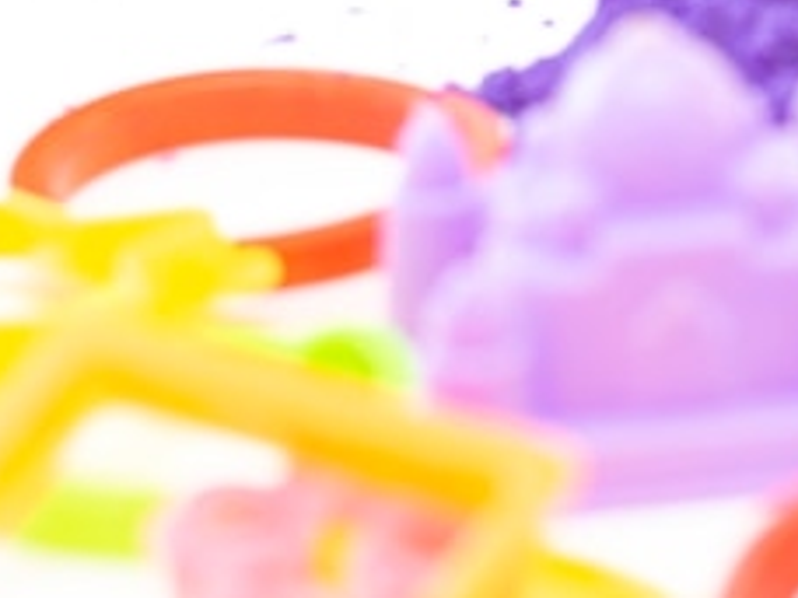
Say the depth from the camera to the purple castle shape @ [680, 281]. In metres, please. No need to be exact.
0.61 m.
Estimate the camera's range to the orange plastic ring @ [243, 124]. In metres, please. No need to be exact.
0.73 m.
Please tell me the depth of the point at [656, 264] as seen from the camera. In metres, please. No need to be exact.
0.61 m.
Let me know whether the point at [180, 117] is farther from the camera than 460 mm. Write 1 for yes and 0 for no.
1
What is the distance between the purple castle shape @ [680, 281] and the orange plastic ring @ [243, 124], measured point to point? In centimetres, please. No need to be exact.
15 cm.
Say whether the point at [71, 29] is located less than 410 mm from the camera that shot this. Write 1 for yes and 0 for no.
0
